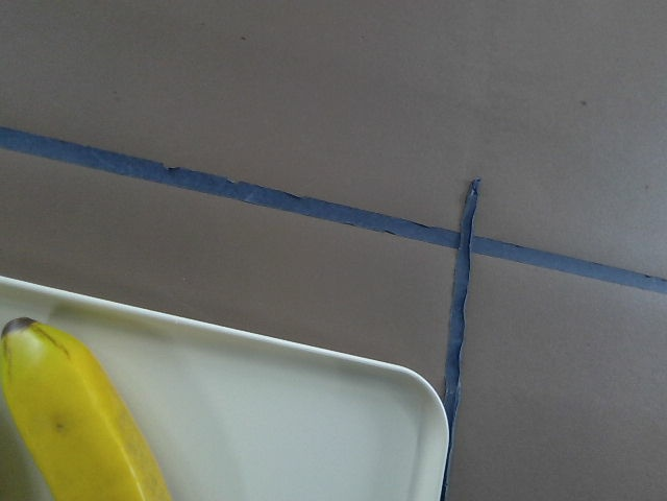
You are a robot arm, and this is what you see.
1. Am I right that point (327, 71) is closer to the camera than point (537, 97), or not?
Yes
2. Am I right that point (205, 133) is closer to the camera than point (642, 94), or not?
Yes
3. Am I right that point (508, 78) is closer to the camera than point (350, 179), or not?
No
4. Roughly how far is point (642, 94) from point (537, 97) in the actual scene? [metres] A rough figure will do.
It comes to 0.09 m.
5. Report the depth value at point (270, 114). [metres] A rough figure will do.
Point (270, 114) sits about 0.26 m away.
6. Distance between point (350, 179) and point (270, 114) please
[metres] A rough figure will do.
Estimated: 0.05 m.
